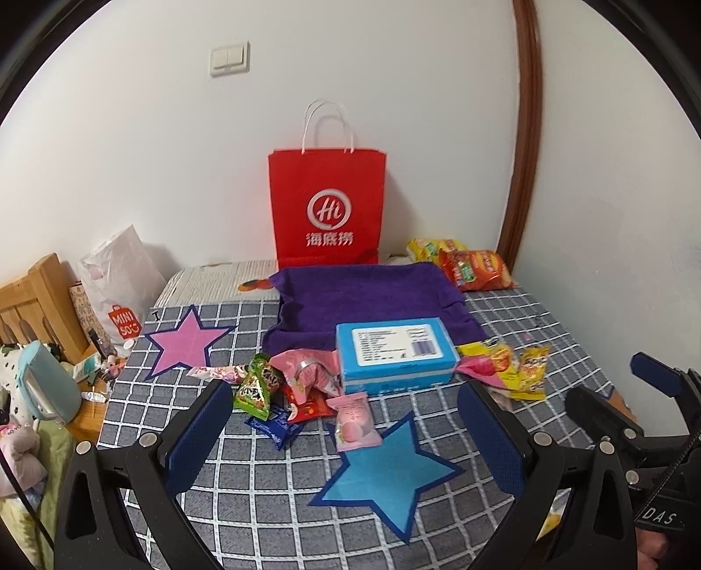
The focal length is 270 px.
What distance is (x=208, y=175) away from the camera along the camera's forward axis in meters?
0.508

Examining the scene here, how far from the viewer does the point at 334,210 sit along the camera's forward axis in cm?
50.3

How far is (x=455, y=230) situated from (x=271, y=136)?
21.76 inches

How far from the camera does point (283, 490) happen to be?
22.9 cm

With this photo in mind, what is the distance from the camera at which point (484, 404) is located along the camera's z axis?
3.36 inches

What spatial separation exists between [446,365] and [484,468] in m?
0.146

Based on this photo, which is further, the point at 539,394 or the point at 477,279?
the point at 477,279

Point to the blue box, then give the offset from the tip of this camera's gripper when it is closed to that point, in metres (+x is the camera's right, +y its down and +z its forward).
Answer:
[397,358], offset (0.065, 0.032, 0.199)

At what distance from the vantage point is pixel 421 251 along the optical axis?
0.622m

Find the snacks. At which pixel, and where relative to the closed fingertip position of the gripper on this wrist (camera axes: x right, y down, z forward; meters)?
[302,386], offset (-0.049, 0.061, 0.172)

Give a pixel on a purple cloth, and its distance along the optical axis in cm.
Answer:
(364, 298), 51.9 cm

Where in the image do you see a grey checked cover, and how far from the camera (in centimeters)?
(438, 518), 20.4 centimeters

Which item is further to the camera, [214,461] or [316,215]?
[316,215]

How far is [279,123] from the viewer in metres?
0.477

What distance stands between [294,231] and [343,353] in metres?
0.296

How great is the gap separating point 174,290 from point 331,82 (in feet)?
1.919

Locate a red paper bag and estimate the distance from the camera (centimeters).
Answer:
(327, 211), 50.3 centimeters

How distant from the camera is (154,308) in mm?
456

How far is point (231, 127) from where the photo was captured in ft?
1.499

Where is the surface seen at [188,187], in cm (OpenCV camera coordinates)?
(-36.8, -27.5, 51.0)

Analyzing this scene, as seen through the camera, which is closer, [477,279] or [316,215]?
[316,215]

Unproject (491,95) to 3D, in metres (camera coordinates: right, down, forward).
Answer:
(0.396, -0.567, 0.482)
